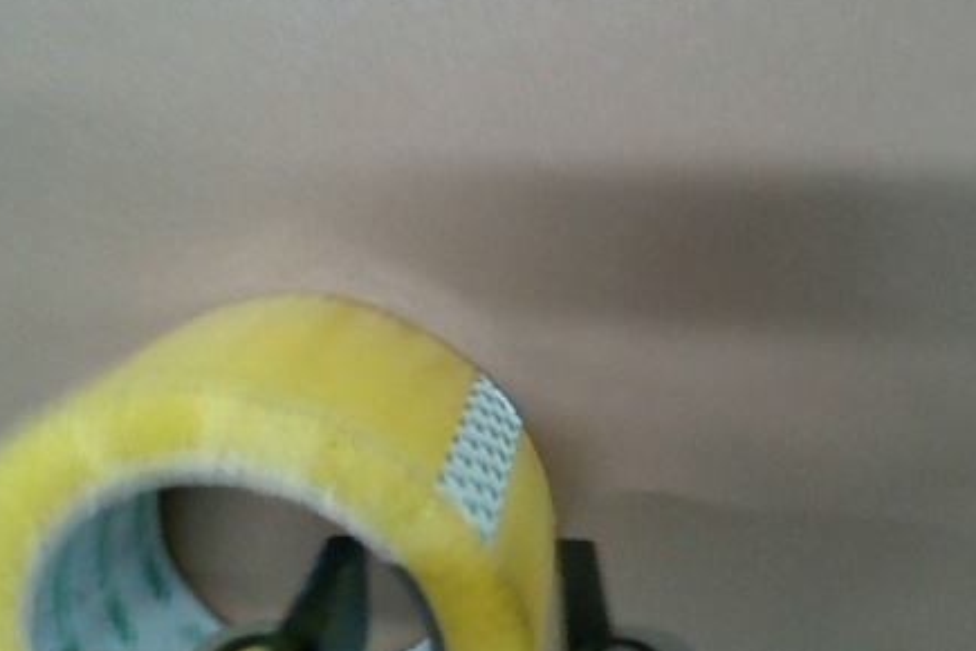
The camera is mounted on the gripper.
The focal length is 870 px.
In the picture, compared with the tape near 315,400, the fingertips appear lower.
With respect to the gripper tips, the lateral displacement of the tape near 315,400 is 2.3 centimeters left.
